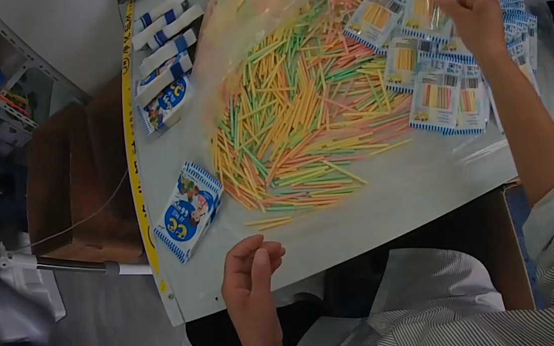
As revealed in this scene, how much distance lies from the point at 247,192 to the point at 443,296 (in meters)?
0.322

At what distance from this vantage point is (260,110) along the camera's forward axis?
0.433m

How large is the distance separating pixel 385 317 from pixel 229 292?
23.2cm

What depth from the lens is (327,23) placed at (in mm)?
426

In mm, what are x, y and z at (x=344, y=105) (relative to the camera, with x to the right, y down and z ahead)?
(89, -90, 404)

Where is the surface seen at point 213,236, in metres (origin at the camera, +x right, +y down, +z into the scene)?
(-0.089, 0.082, 0.410)

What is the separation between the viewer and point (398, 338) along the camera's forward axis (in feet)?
0.960

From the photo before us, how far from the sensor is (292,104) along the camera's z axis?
41.9 centimetres

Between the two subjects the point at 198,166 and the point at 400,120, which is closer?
the point at 400,120

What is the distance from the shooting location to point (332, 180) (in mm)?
386

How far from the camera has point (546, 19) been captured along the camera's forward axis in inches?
12.25

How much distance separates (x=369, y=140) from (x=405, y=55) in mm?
129

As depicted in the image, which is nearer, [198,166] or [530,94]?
[530,94]

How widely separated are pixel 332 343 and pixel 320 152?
1.028 ft

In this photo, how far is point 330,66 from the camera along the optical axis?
0.425m

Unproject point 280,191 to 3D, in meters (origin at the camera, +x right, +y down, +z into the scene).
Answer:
(0.004, 0.023, 0.397)

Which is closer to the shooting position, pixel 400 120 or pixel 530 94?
pixel 530 94

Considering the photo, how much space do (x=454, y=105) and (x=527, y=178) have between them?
0.477 ft

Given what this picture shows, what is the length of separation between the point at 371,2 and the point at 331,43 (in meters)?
0.086

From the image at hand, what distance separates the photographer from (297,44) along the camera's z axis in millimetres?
446

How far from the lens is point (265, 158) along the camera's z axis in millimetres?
410
